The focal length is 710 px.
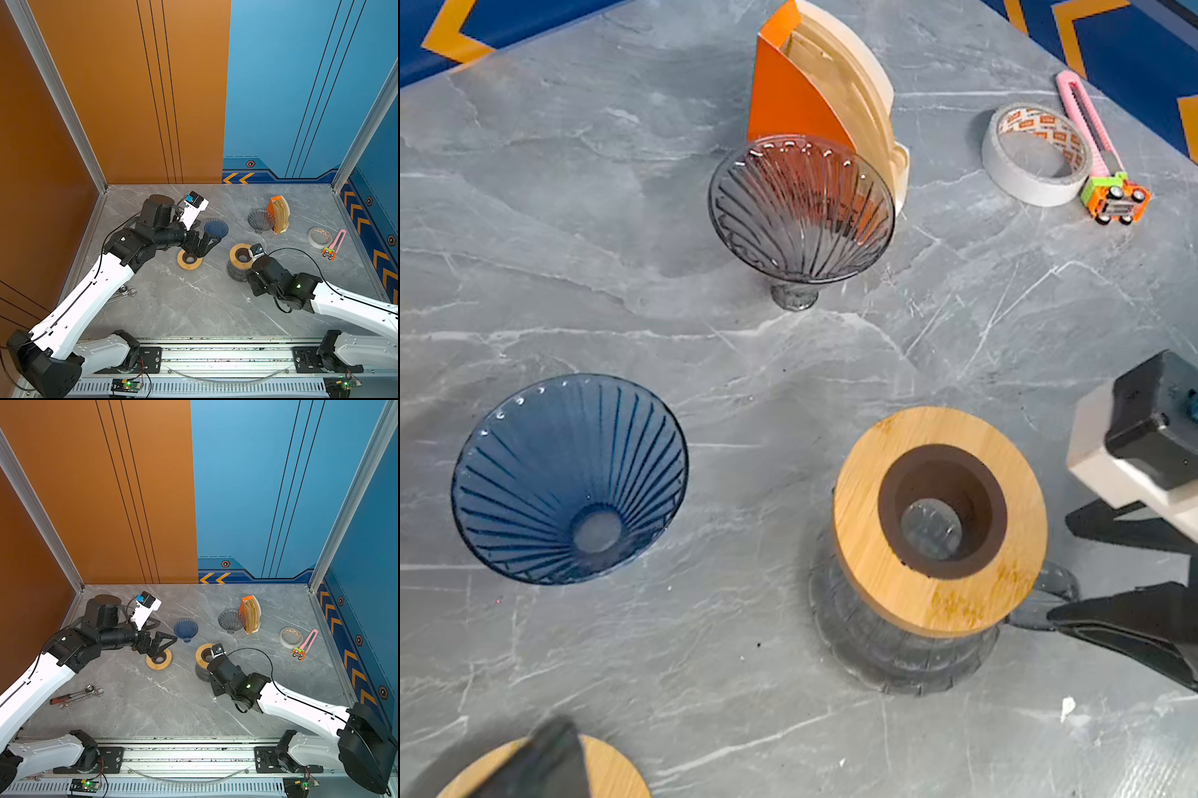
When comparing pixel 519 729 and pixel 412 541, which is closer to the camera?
pixel 519 729

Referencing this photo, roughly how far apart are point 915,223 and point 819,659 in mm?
306

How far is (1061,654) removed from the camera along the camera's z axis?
40.1 cm

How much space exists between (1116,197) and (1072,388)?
17.4 centimetres

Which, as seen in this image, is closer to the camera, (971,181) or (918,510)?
(918,510)

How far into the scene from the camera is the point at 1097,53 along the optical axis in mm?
694

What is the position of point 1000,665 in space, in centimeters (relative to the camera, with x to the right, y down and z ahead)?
(11.6, 13.9, 39.6)

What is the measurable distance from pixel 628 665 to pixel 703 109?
384 mm

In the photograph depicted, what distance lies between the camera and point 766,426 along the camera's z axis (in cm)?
45.3

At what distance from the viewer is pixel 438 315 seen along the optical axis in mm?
471

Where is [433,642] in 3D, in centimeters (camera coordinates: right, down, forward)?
(-16.8, 10.7, 39.0)

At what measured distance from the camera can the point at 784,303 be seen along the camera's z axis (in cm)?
49.3

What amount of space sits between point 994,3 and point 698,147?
1.403ft

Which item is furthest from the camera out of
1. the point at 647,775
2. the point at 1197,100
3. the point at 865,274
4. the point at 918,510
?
the point at 1197,100

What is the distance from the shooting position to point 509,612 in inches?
15.66

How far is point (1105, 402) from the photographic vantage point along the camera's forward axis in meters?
0.234

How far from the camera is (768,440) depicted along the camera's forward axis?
45.0 cm

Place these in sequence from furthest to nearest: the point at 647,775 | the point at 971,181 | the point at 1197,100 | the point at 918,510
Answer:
1. the point at 1197,100
2. the point at 971,181
3. the point at 647,775
4. the point at 918,510

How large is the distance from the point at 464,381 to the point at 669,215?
16.2 centimetres

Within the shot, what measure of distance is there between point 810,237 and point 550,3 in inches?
12.29

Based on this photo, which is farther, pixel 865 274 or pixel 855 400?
pixel 865 274

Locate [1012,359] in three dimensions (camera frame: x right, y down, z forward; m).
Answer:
(0.155, -0.027, 0.491)

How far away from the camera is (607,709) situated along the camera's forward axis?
38.0cm
